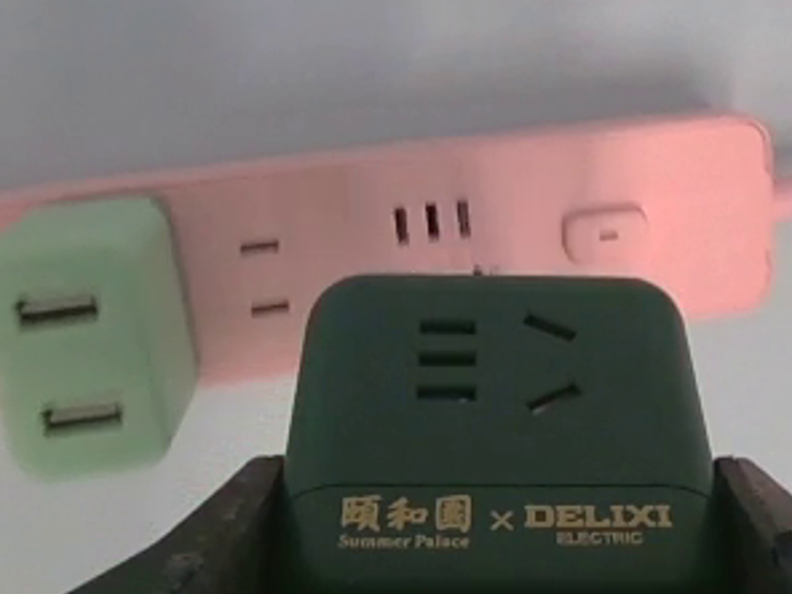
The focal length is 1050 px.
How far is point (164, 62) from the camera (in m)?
0.22
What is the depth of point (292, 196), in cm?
20.4
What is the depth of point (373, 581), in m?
0.12
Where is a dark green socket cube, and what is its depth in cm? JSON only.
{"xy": [499, 571], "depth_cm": 12.0}
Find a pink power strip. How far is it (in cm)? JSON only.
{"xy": [664, 202], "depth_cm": 21.7}
